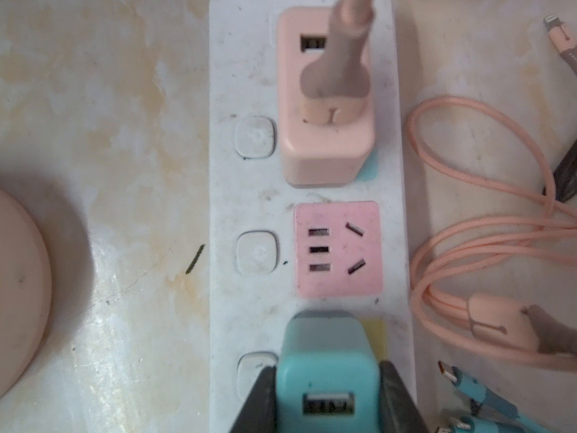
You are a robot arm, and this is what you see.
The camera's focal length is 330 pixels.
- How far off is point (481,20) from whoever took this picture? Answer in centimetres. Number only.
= 16
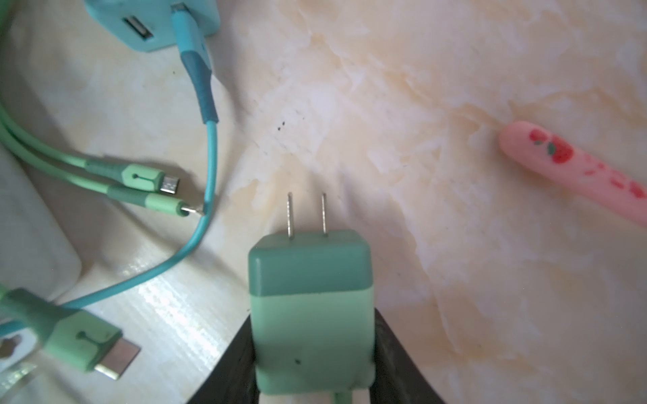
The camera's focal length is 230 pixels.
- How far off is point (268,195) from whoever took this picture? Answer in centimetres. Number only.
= 10
